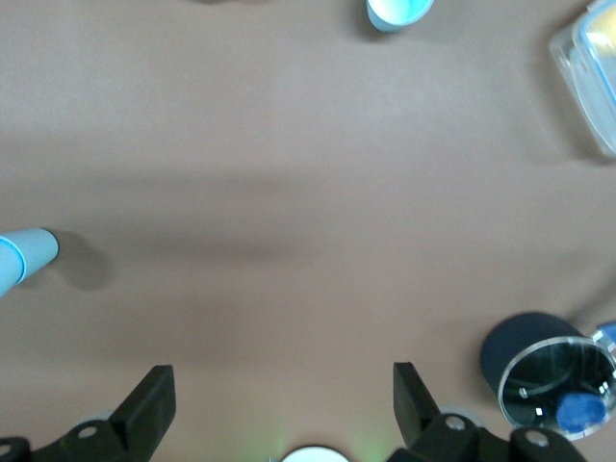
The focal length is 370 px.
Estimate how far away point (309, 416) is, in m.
0.658
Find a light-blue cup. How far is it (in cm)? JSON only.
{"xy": [390, 14], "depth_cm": 46.1}
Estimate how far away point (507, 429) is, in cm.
64.5
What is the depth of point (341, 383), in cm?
63.7
